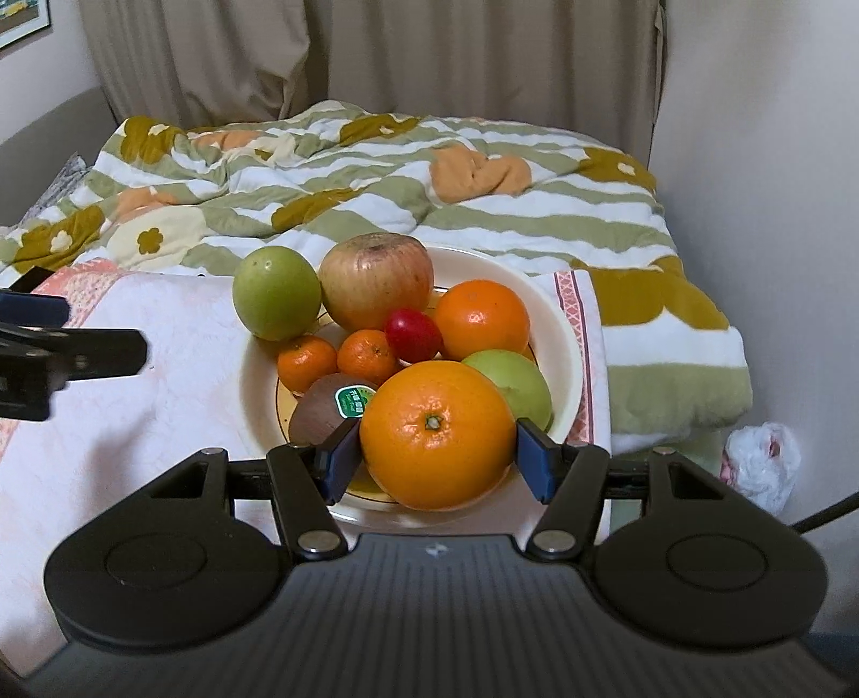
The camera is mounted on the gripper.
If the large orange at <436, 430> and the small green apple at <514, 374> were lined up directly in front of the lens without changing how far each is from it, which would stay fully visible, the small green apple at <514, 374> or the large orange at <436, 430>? the large orange
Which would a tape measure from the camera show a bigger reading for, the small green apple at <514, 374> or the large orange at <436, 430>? the small green apple
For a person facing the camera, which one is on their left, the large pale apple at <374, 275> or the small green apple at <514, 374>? the small green apple
